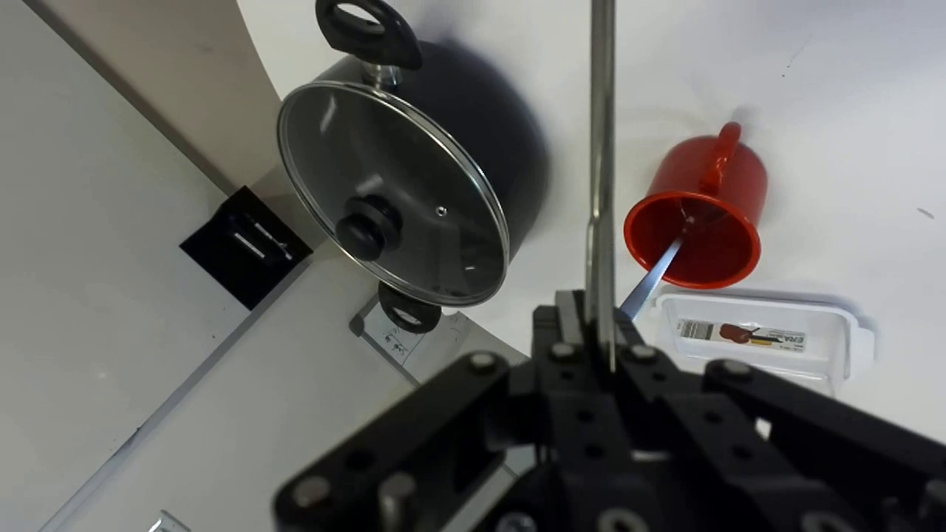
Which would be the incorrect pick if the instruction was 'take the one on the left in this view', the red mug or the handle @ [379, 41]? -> The red mug.
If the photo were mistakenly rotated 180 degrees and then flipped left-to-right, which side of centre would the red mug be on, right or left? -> Right.
